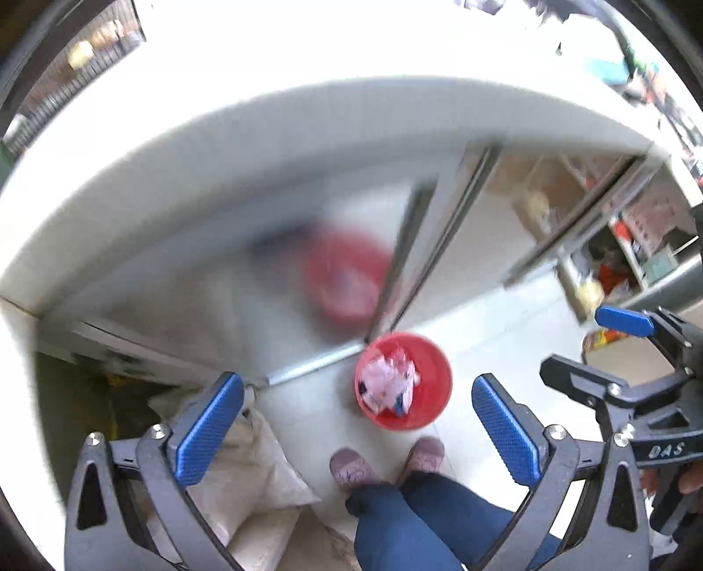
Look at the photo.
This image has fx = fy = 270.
depth reading for pixel 491,324 (centimeters): 81.3
depth reading for pixel 511,377 (centimeters): 74.3
depth reading for pixel 379,396 (centimeters): 62.5
depth reading for pixel 302,121 (centimeters): 8.6
